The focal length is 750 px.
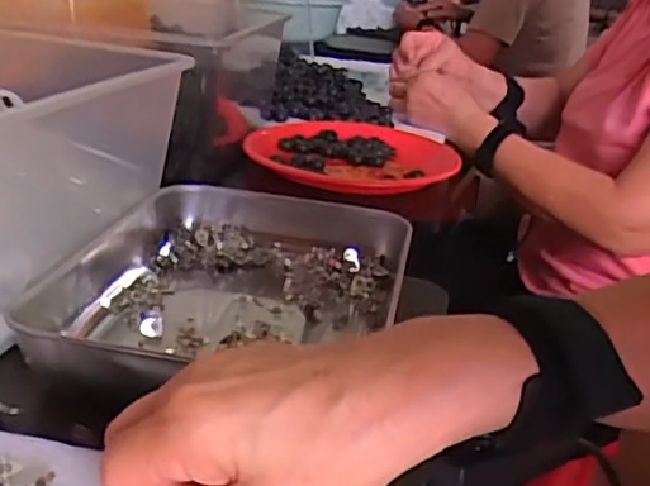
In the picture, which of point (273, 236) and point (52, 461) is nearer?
point (52, 461)

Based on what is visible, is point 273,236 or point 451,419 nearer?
point 451,419

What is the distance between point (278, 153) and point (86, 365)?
0.482 m

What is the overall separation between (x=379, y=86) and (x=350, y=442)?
3.475 ft

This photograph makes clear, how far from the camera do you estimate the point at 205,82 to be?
818mm

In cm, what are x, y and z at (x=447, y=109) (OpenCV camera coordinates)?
(15.9, -17.3, 97.2)

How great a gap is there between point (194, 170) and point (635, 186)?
0.477 m

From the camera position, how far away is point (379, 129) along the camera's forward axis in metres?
0.903

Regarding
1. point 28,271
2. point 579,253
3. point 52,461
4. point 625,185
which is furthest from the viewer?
point 579,253

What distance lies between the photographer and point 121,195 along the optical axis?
570 millimetres

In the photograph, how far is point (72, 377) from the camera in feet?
1.264

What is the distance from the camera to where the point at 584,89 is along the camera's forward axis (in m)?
1.061

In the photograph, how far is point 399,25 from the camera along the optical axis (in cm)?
195.0

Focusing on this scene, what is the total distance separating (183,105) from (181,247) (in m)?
0.242

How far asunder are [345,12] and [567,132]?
3.211ft

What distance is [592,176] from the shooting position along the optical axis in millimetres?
842

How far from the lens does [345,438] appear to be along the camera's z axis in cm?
25.2

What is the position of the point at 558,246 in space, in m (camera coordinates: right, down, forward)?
(0.293, 0.004, 0.936)

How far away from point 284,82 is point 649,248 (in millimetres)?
533

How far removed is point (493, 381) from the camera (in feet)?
0.853

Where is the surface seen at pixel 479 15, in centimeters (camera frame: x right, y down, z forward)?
(38.8, -57.0, 188.5)

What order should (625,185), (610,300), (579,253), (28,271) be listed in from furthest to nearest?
(579,253)
(625,185)
(28,271)
(610,300)

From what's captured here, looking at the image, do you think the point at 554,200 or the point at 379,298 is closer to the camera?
the point at 379,298
